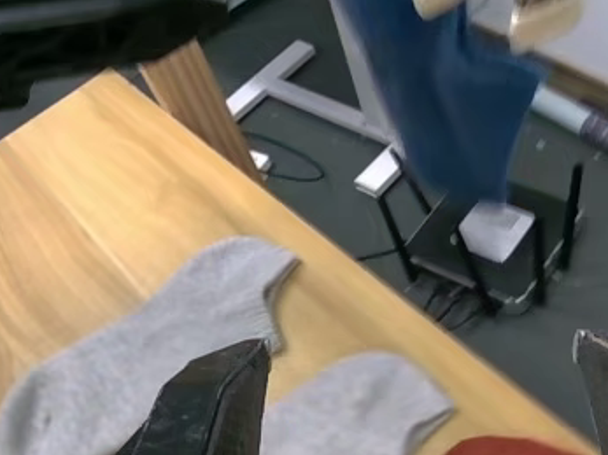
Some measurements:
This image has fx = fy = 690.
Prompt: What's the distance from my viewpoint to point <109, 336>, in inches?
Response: 15.6in

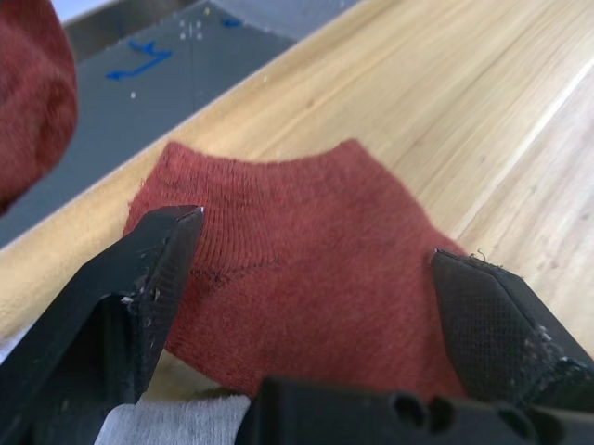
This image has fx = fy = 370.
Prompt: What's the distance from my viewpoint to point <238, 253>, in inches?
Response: 4.3in

